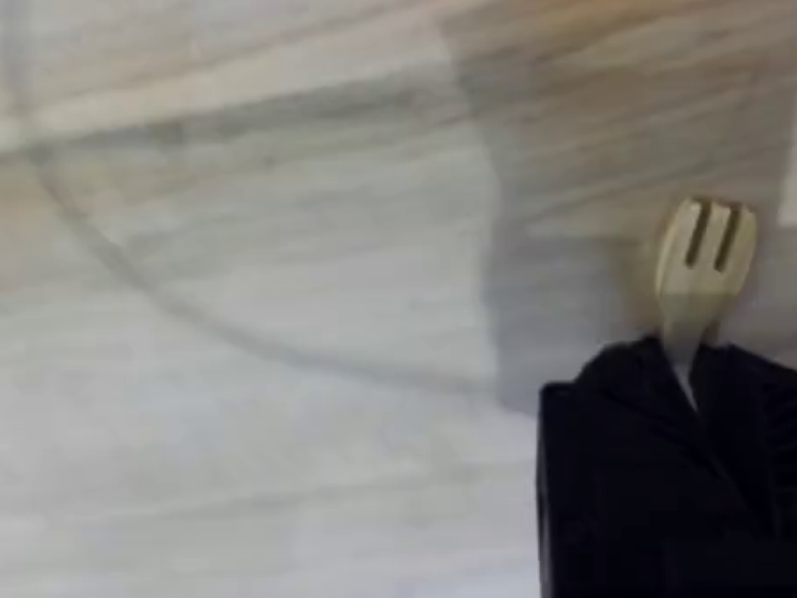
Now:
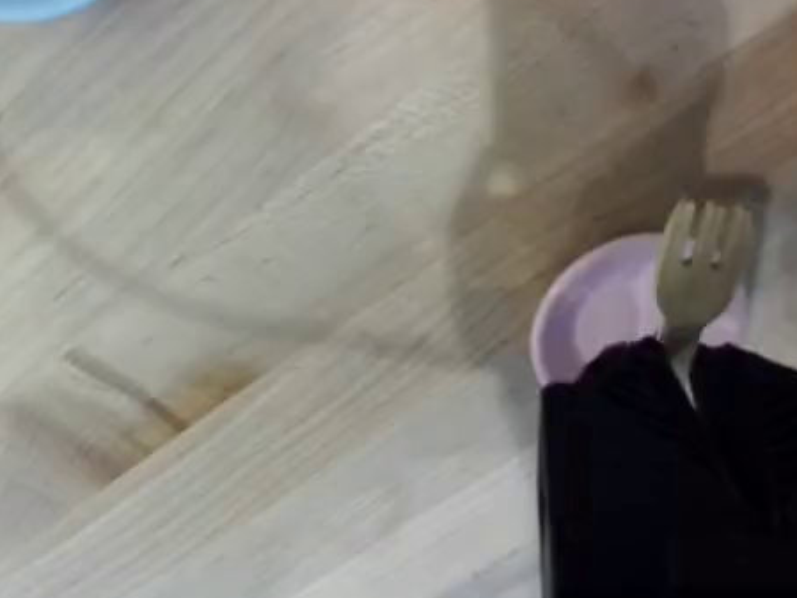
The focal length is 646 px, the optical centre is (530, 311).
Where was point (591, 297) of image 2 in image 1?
out of view
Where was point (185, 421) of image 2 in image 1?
out of view
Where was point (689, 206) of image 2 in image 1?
moved
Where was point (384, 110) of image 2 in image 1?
out of view
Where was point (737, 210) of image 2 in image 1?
moved
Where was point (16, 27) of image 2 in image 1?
out of view
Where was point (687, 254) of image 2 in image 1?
moved
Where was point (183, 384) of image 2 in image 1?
out of view
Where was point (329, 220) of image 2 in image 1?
out of view
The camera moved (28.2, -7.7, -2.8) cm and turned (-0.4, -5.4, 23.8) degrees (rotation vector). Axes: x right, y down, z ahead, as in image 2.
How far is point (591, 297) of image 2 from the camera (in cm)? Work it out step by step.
Match in image 1: out of view, so can't triangulate
Depth by eye ≈ 22.9 cm
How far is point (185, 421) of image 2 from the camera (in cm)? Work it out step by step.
Match in image 1: out of view, so can't triangulate
Depth by eye ≈ 23.3 cm
